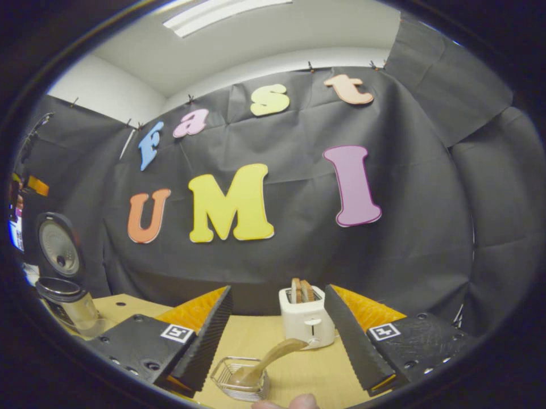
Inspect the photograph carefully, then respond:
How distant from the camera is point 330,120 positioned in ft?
2.12

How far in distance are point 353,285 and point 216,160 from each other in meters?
0.74

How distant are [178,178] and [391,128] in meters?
0.94

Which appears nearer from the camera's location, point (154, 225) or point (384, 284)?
point (384, 284)

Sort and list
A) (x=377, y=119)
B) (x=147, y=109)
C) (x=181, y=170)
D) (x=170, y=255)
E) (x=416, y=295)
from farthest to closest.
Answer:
(x=147, y=109) > (x=181, y=170) > (x=170, y=255) > (x=377, y=119) > (x=416, y=295)

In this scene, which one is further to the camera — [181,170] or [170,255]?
[181,170]

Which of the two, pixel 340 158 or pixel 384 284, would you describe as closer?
pixel 384 284

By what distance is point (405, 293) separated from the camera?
1.417 feet

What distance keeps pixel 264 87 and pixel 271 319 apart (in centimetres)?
121.7

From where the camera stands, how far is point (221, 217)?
659 millimetres

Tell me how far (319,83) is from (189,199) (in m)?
0.89

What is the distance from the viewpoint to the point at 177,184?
30.60 inches

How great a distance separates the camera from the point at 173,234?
70.5 centimetres

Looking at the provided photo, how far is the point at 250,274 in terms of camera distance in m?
0.58

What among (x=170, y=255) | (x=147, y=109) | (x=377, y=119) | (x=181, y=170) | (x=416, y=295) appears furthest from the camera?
(x=147, y=109)

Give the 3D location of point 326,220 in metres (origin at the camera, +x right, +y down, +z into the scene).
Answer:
(0.162, 0.053, 0.550)

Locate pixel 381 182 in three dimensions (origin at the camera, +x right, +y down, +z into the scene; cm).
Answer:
(35.2, -9.2, 53.5)

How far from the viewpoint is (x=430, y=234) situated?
0.45 metres

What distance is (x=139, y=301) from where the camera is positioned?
0.64 metres

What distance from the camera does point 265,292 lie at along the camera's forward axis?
555mm

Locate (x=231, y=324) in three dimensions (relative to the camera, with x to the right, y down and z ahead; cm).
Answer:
(-14.7, 47.0, 51.1)

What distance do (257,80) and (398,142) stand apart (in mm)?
845

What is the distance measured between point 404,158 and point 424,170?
0.300 ft
